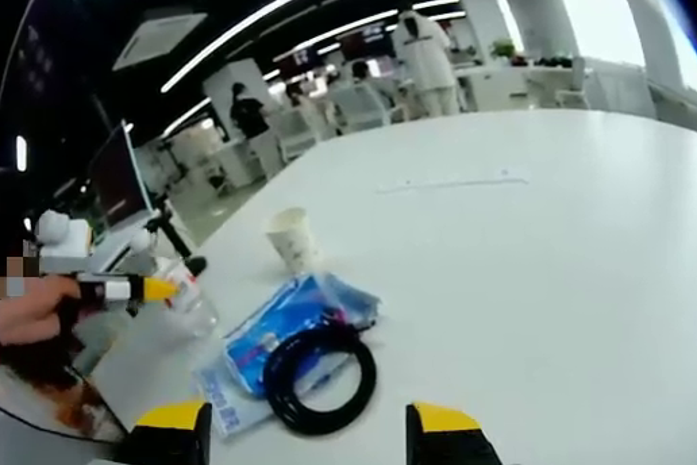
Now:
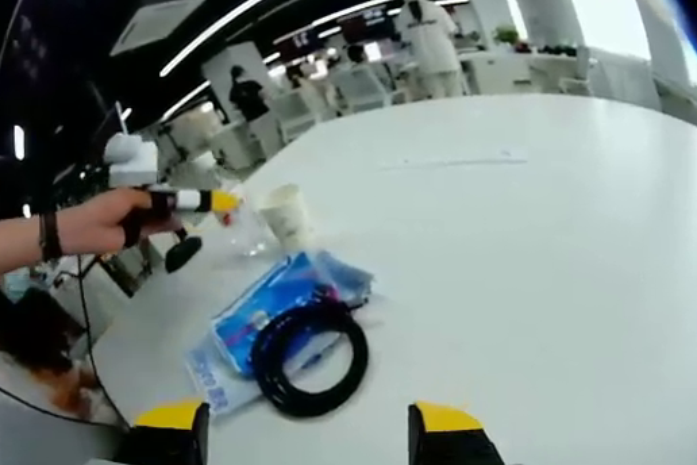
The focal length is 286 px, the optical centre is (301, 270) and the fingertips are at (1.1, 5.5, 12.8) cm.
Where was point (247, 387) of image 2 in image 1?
[259, 406]
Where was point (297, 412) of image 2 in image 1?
[308, 431]
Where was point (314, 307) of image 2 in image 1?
[322, 330]
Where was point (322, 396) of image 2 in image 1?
[331, 415]
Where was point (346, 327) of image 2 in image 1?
[354, 348]
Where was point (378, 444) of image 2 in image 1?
[386, 458]
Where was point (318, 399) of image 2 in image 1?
[327, 418]
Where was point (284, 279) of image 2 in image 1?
[292, 301]
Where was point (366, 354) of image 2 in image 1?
[374, 374]
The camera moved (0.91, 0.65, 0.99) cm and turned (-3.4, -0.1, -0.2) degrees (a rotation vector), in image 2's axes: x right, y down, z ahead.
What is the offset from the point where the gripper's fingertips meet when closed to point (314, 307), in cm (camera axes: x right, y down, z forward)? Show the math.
In image 1: (322, 330)
Lens distortion: small
With the camera's turn undone = (322, 330) rotated by (3.4, 0.1, 0.2) degrees = (322, 313)
Disparity in x = 322 - 314 = 8 px, too small to triangulate
Depth by eye ≈ 27.5 cm
Right of the camera = (x - centre x) * depth / focal length = (314 - 301) * 27.5 / 286 = 1.2 cm
Down from the camera = (y - centre y) * depth / focal length = (307 - 270) * 27.5 / 286 = 3.6 cm
Offset = (right, down, depth) - fingertips = (1.2, 3.6, 27.5) - (1.1, 5.5, 12.8) = (0.1, -1.9, 14.7) cm
If I closed now, would that point be between the fingertips? no
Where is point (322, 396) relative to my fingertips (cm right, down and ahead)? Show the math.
In image 1: (331, 415)
Lens distortion: too large to triangulate
Depth by eye ≈ 21.2 cm
Right of the camera ≈ 1.6 cm
Down from the camera ≈ 10.1 cm
Offset = (right, down, depth) - fingertips = (1.6, 10.1, 21.2) - (1.1, 5.5, 12.8) = (0.5, 4.6, 8.4) cm
If I closed now, would that point be between the fingertips? no
